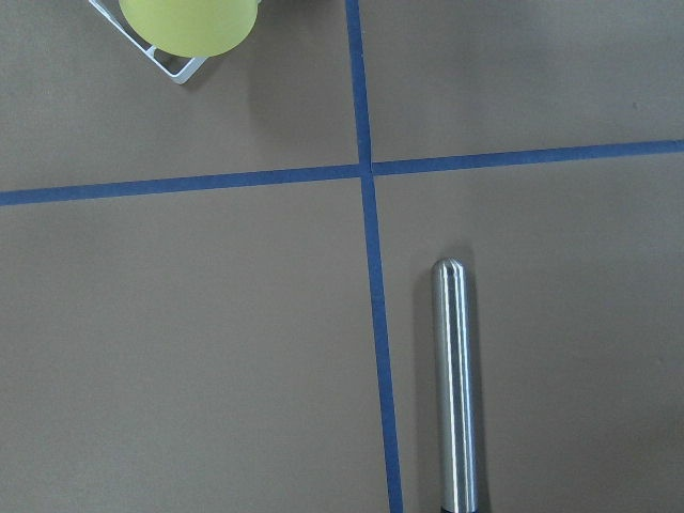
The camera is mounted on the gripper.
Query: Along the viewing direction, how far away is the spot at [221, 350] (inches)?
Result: roughly 14.1 inches
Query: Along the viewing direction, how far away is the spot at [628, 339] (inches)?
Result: roughly 14.5 inches
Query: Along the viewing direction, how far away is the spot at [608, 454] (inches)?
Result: roughly 14.5 inches
